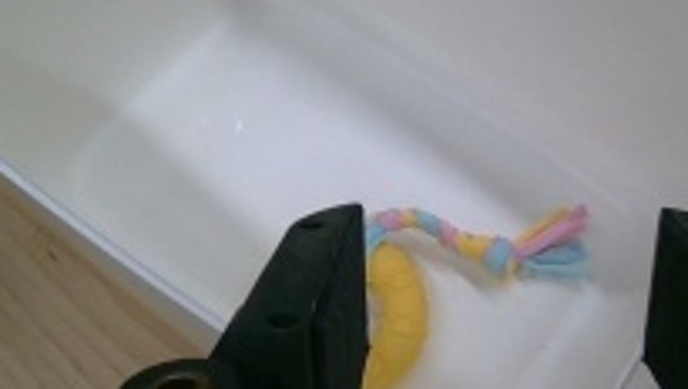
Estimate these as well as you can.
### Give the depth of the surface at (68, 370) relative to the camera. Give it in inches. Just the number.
12.0

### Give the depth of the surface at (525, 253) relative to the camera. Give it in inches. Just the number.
11.5

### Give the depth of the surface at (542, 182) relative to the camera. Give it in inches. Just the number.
12.6

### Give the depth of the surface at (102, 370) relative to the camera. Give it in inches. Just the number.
12.0

